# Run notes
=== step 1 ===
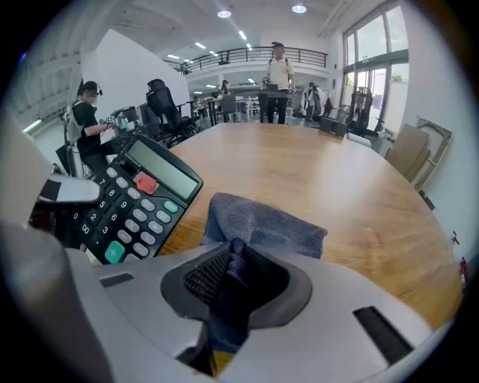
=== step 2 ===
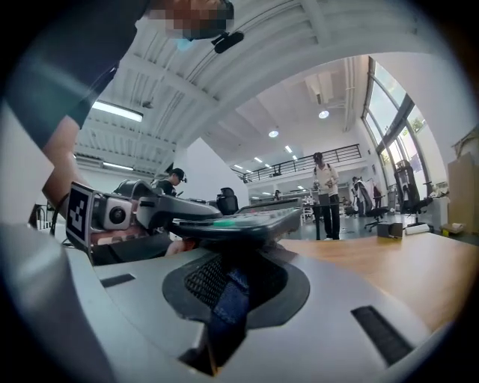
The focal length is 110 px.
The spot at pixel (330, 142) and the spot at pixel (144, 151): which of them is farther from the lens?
Probably the spot at pixel (330, 142).
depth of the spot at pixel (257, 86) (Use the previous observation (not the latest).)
Somewhere near 481.1cm.
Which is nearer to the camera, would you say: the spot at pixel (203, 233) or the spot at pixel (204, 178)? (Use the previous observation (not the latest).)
The spot at pixel (203, 233) sits closer.
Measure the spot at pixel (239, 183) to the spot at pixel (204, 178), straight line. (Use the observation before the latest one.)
The distance is about 7.2cm.
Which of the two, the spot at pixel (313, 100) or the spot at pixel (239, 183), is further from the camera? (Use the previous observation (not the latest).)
The spot at pixel (313, 100), I'd say.
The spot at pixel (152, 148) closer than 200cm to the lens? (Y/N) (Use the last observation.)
N
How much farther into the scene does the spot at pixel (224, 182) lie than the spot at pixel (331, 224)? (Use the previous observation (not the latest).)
Around 8.0cm, I think.
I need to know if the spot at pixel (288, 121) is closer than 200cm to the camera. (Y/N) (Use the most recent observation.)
N
